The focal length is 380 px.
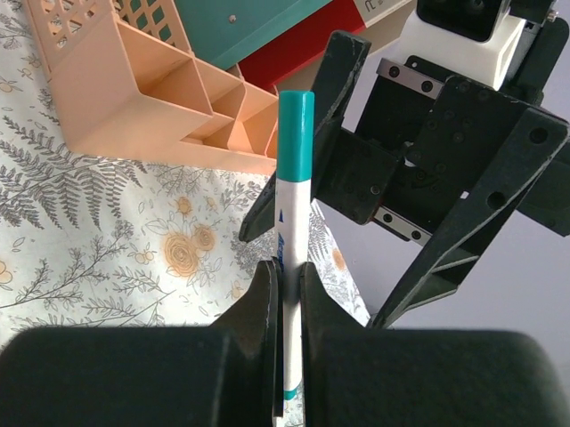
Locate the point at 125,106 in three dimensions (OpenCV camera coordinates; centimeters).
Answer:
(-11.5, -7.7, 27.9)

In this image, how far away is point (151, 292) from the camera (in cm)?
32.2

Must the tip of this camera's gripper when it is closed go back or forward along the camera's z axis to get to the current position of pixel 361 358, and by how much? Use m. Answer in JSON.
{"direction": "back", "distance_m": 0.117}

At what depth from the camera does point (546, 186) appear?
0.792 ft

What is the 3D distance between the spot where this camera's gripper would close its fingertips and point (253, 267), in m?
0.313

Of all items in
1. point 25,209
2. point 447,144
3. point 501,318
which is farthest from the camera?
point 501,318

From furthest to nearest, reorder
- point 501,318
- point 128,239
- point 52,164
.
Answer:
1. point 501,318
2. point 128,239
3. point 52,164

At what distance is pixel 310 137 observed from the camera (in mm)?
132

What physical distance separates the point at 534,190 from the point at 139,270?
0.301m

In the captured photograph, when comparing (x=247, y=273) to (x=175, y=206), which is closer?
(x=175, y=206)

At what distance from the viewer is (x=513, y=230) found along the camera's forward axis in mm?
650

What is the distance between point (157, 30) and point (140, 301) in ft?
0.832

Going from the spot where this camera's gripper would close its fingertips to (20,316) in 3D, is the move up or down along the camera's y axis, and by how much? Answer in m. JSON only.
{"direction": "down", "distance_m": 0.042}

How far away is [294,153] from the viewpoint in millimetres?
129

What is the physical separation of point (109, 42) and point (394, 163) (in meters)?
0.222

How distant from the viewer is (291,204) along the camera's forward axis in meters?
0.132

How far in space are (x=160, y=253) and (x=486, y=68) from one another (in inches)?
11.29

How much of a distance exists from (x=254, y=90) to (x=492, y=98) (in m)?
0.305

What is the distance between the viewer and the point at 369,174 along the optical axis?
226 mm

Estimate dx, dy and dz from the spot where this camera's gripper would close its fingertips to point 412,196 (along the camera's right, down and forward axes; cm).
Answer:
(7.4, -3.1, 7.9)

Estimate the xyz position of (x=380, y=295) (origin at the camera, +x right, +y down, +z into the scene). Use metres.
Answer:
(0.195, 0.167, 0.769)

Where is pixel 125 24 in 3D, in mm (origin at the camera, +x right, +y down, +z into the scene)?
(-118, -140, 287)

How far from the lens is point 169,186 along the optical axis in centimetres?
39.2

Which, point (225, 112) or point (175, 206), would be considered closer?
point (175, 206)

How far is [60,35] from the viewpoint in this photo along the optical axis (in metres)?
0.310

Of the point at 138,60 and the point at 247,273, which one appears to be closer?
the point at 138,60

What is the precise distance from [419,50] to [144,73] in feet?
0.813
